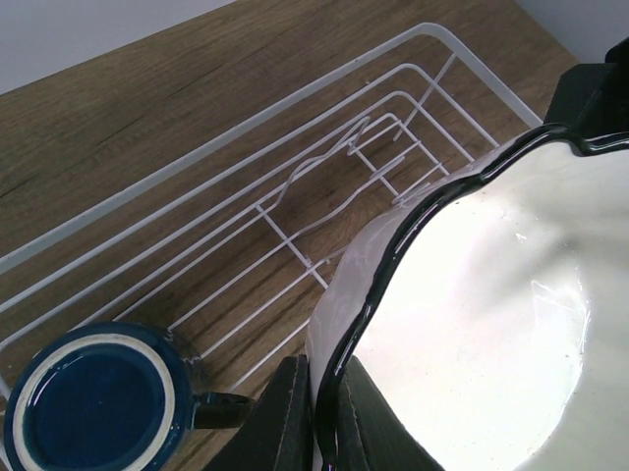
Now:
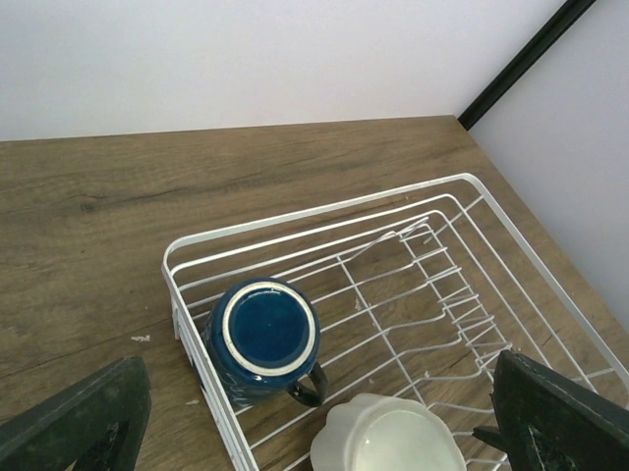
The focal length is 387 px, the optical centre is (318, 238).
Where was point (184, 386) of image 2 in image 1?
hidden
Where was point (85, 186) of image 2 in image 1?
out of view
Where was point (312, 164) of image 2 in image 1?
[217, 77]
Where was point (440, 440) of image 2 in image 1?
hidden
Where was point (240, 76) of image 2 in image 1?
out of view
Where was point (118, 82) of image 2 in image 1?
out of view
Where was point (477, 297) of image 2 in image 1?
hidden
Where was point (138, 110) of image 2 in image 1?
out of view
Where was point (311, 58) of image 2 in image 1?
out of view
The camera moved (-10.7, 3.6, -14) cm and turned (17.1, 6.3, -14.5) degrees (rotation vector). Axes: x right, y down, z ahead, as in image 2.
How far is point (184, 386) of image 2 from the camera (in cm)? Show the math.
Same point in image 1: hidden, so can't triangulate
Depth ~ 32.8 cm
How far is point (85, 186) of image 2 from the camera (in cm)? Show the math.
Same point in image 1: out of view, so can't triangulate
Depth ~ 38.5 cm
